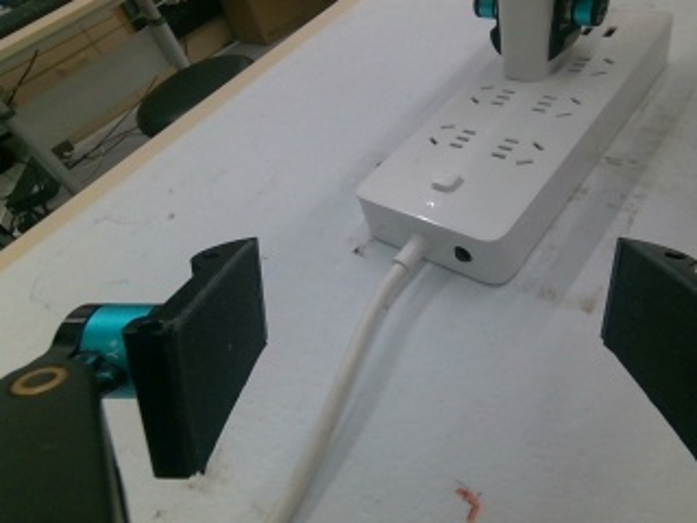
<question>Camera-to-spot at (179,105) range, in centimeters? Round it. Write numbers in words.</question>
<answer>One hundred ten centimetres</answer>
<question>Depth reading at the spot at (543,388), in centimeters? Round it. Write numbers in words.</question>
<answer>Seventeen centimetres</answer>
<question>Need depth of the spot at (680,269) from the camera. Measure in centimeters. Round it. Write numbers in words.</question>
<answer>Eight centimetres</answer>
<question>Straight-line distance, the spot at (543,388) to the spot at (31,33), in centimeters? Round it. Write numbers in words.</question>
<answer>One hundred thirty-nine centimetres</answer>
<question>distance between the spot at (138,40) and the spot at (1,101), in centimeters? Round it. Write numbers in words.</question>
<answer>Fifty centimetres</answer>
